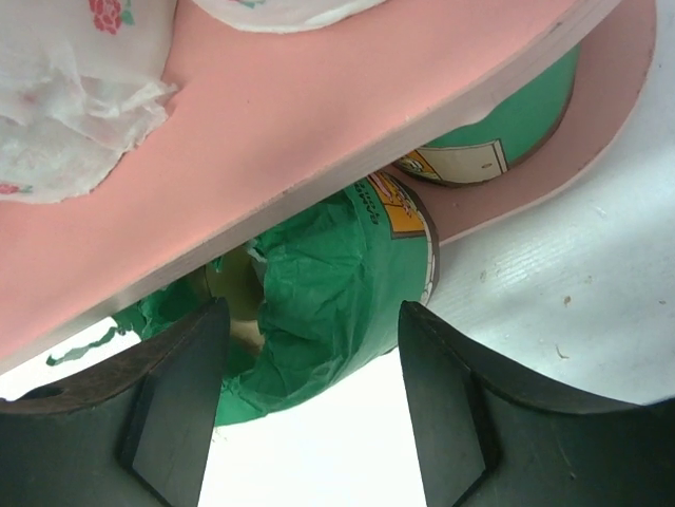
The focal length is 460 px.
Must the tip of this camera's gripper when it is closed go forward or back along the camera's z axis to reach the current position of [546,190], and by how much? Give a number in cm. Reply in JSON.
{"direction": "forward", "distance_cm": 8.4}

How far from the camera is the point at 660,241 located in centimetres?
23.3

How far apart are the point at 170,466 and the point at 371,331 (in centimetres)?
8.4

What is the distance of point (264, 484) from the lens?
1.096ft

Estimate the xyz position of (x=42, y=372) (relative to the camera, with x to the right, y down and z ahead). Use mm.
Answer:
(-305, 122, 458)

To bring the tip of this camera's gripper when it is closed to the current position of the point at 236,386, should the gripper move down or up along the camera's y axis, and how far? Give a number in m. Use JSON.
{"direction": "down", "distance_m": 0.027}

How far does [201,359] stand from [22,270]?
89 mm

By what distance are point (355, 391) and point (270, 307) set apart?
0.574 feet

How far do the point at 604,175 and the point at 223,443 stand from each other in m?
0.317

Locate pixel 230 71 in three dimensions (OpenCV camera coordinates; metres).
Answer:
(-0.027, -0.046, 0.116)

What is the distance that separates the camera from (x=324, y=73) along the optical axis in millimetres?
104

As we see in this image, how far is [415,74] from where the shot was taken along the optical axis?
0.309ft

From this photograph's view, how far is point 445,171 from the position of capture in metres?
0.215

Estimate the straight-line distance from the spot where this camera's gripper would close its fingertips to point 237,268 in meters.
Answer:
0.055

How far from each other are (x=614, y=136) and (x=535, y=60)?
0.161m

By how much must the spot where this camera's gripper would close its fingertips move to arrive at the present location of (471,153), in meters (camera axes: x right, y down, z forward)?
(0.064, -0.059, 0.042)

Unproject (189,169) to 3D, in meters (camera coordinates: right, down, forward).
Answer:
(-0.040, -0.022, 0.121)

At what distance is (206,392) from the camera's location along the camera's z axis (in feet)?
0.384

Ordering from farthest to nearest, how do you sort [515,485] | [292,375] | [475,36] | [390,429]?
1. [390,429]
2. [292,375]
3. [475,36]
4. [515,485]

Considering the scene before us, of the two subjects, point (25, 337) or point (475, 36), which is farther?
point (25, 337)

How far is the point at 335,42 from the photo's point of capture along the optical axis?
0.103 m

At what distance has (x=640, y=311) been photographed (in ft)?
0.774

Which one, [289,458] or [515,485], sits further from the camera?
[289,458]

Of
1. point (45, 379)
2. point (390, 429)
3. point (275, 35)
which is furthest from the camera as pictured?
point (45, 379)

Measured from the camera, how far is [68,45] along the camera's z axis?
0.098 meters

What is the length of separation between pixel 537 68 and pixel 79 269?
137mm

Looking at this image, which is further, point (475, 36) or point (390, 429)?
point (390, 429)
